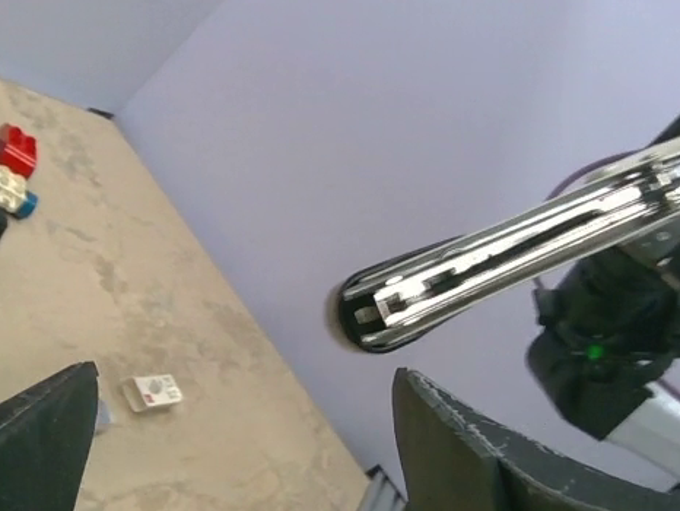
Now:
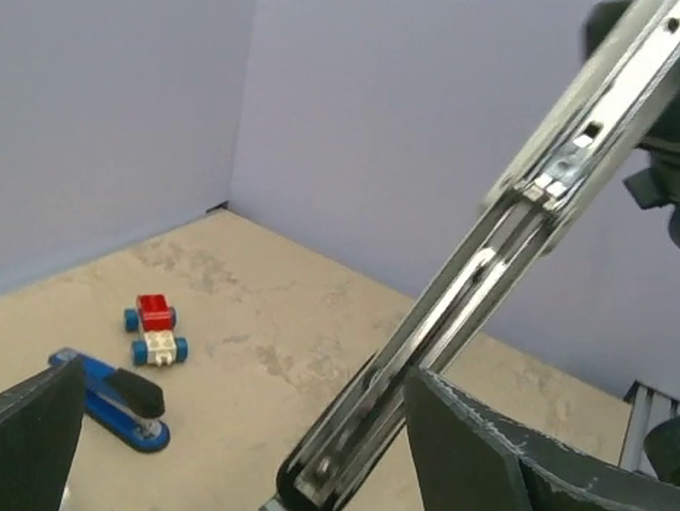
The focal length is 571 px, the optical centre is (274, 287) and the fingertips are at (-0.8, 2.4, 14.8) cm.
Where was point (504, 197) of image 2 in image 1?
[631, 172]
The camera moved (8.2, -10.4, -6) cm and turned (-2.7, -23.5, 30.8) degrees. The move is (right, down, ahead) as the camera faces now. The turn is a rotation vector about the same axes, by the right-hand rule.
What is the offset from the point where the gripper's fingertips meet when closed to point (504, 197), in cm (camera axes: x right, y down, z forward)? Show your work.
Match in image 1: (631, 172)
Lens distortion: small
Corrected for the turn = (631, 172) rotated by (2.7, 23.5, -30.8) degrees = (901, -236)
Parallax in y = -236 − 197 = -433 px
Pixels from centre = -236 − 287 = -523 px
Depth = (focal length × move down − pixels from centre × move ahead) ÷ parallax = (571 × (-10.4) − (-523) × (-6)) ÷ (-433) = (-5938.4 − 3138) ÷ (-433) = -9076.4 ÷ (-433) = 21.0 cm
Right of the camera = (x − centre x) × depth ÷ focal length = (504 − 274) × 21.0 ÷ 571 = 8.5 cm
Down from the camera = (y − centre y) × depth ÷ focal length = (197 − 287) × 21.0 ÷ 571 = -3.3 cm
Offset = (right, down, depth) − fingertips = (8.5, -3.3, 21.0) − (-0.8, 2.4, 14.8) = (9.3, -5.7, 6.2) cm
Between the fingers? no
